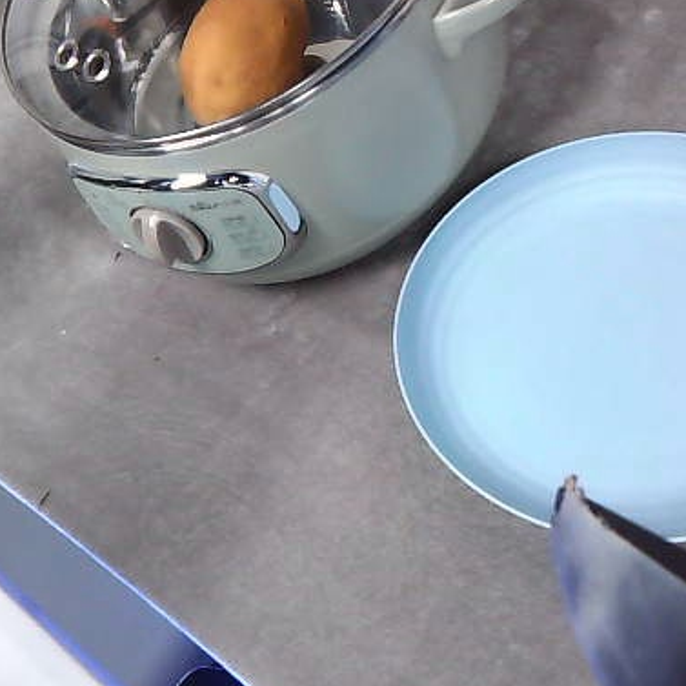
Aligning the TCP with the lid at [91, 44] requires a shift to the left.
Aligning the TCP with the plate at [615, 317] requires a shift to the right.
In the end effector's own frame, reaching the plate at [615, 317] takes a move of 162 mm to the right, 52 mm down and 248 mm forward.
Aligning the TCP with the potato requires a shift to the left.
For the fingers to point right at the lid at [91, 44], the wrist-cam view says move up.
